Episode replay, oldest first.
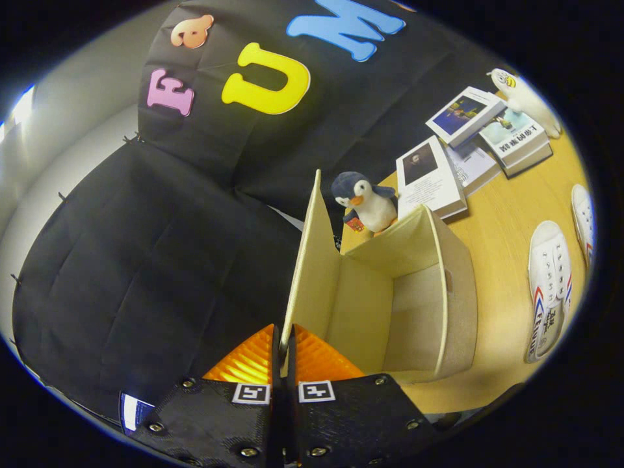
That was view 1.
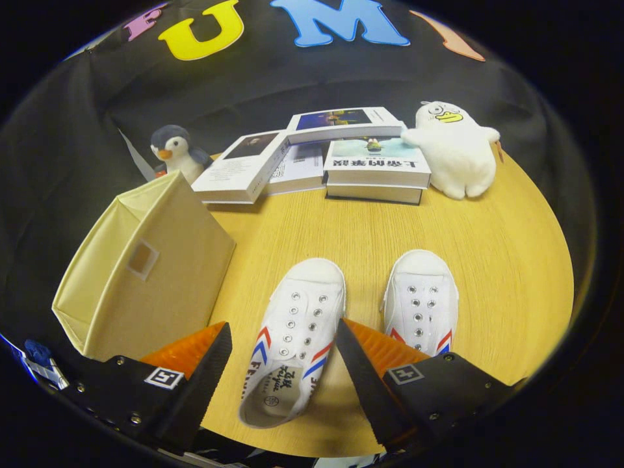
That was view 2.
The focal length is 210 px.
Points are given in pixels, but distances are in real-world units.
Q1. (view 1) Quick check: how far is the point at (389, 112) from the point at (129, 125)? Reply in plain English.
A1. Somewhere around 143.6 centimetres.

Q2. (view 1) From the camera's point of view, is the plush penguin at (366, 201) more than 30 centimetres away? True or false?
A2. True.

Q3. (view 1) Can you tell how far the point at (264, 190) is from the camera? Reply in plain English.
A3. I'd estimate 105.7 centimetres.

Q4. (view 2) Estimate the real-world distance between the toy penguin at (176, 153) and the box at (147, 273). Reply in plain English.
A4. My estimate is 36.2 centimetres.

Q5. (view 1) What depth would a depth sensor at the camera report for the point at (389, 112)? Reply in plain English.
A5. Roughly 59.4 centimetres.

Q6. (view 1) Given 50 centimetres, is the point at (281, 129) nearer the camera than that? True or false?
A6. False.

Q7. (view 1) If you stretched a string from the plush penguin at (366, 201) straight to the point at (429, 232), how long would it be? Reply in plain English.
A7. Estimated: 24.3 centimetres.

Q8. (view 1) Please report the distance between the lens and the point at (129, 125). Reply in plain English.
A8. The point at (129, 125) sits about 78.3 centimetres away.

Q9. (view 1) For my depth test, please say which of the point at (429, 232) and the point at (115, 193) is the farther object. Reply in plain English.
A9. The point at (115, 193) is the more distant one.

